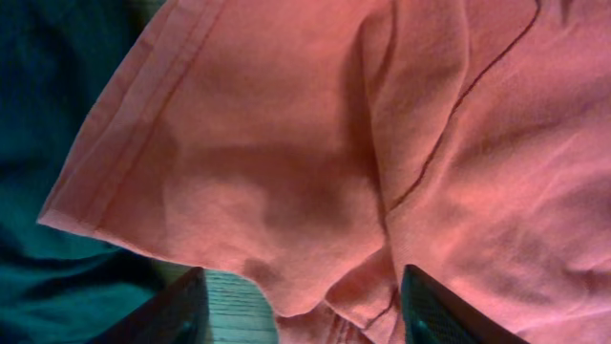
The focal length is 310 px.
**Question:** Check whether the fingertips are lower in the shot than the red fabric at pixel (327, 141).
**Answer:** yes

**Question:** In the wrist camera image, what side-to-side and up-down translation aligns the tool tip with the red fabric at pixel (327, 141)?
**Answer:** right by 10 mm, then up by 25 mm

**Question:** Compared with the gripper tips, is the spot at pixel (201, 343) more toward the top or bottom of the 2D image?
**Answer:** bottom

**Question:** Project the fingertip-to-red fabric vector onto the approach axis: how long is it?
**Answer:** about 55 mm

